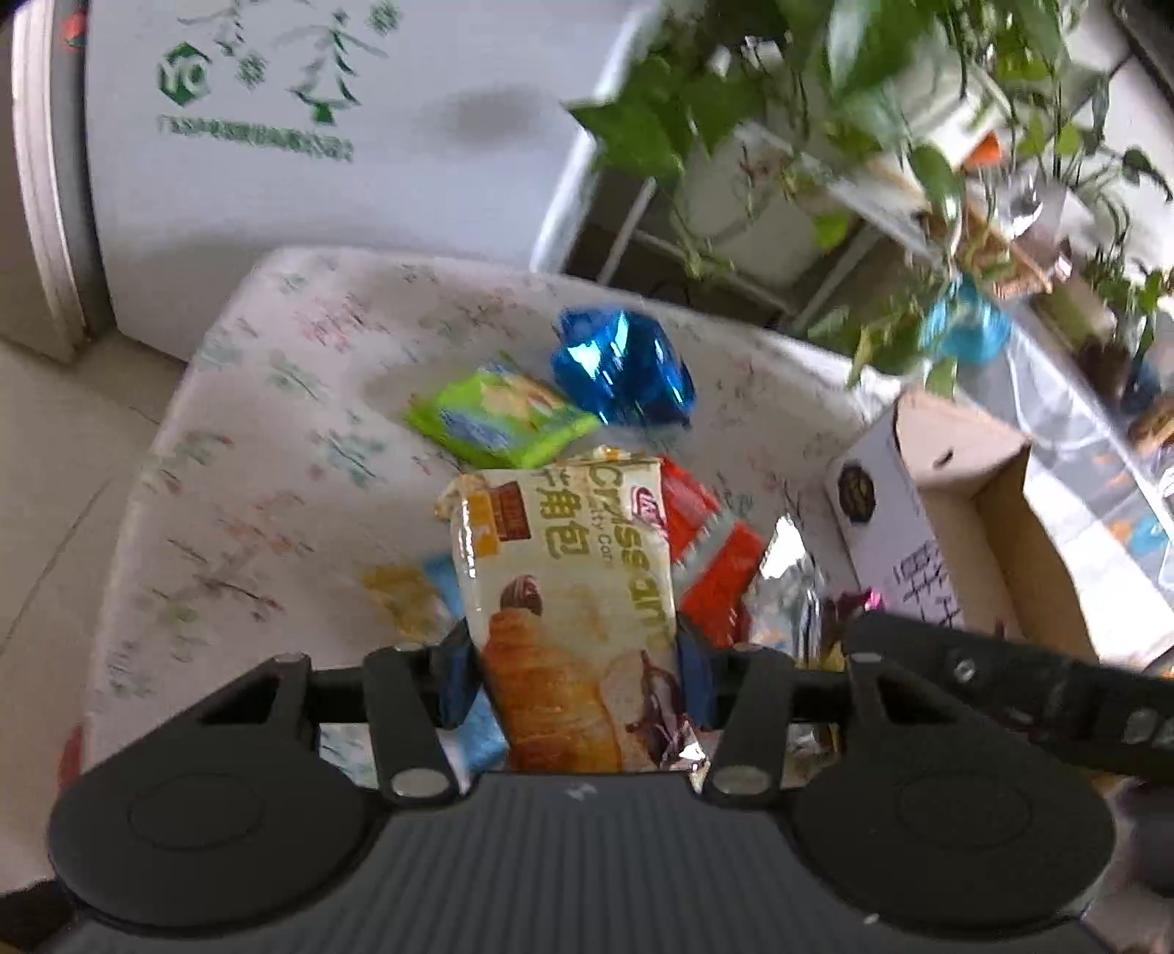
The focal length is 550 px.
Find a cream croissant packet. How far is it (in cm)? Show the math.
Location: (560, 551)
Endpoints: (469, 631), (673, 607)
Span in pixels = √((673 − 469)² + (631 − 607)²) = 205 px
True span ≈ 5.0 cm
Depth = focal length × true span / span in pixels = 550 × 5.0 / 205 = 13.4 cm
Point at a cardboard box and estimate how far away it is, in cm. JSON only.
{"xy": [992, 555], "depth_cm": 35.4}
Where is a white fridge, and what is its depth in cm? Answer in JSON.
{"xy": [246, 127], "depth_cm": 28.8}
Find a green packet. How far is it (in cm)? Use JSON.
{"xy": [495, 419], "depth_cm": 25.4}
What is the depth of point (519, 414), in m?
0.262
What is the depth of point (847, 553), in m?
0.308
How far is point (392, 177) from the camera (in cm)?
32.0
